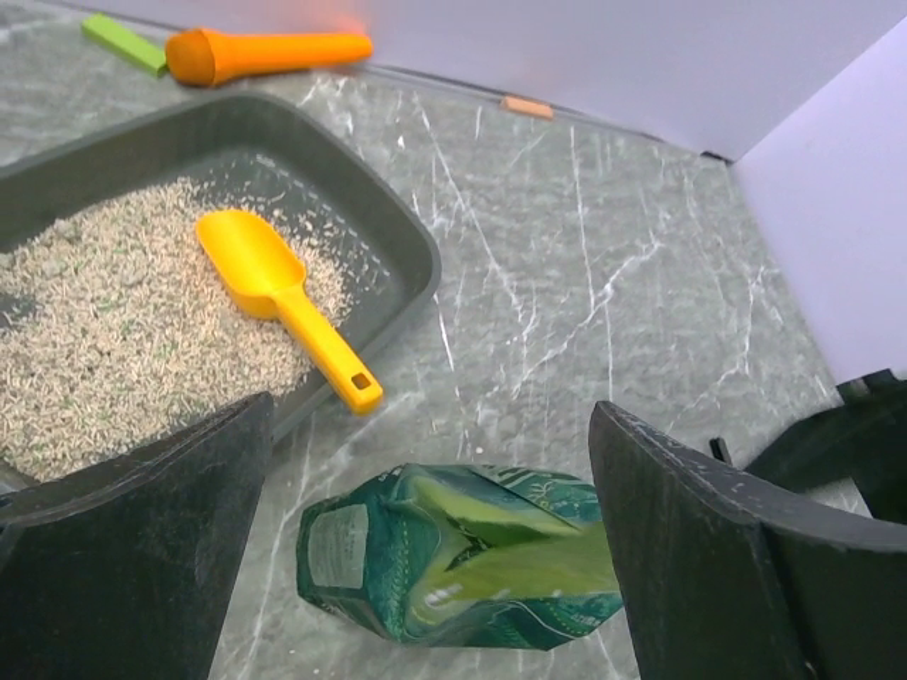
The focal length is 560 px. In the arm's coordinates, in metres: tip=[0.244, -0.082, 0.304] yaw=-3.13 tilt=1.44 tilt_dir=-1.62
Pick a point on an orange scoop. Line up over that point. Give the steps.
Orange scoop: pixel (277, 291)
Spot straight below the gripper: (267, 568)
Gap right in the image ≈ -0.035 m
Gap up in the image ≈ 0.180 m
Image right, in the arm's axes = (cos(yaw), sin(yaw)) = (cos(-3.13), sin(-3.13)) = (-1.000, -0.012)
Image up, in the arm's axes = (-sin(yaw), cos(yaw)) = (0.012, -1.000)
Move = gap right × image right + gap up × image up = -0.035 × (-1.000, -0.012) + 0.180 × (0.012, -1.000) = (0.037, -0.180) m
Goal = tip + move = (0.244, -0.082) + (0.037, -0.180) = (0.281, -0.262) m
Length of the move = √(0.037² + (-0.180)²) = 0.184 m
Lined up already (within 0.02 m)? 0.184 ≥ 0.02, so no
